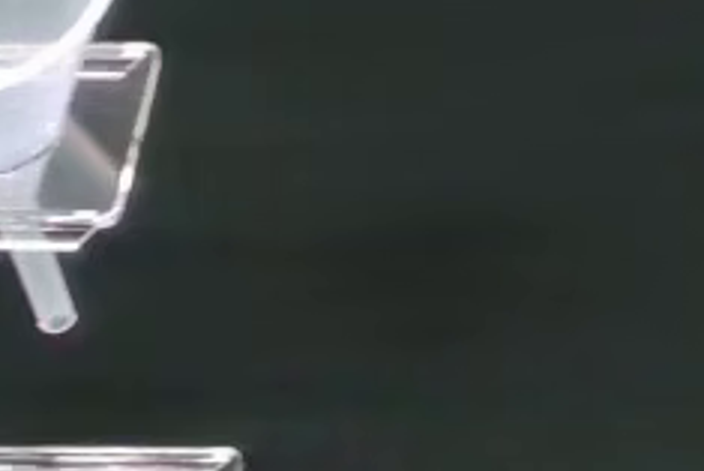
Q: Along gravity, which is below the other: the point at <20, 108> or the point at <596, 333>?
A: the point at <596, 333>
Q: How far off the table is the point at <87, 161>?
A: 18.4 cm
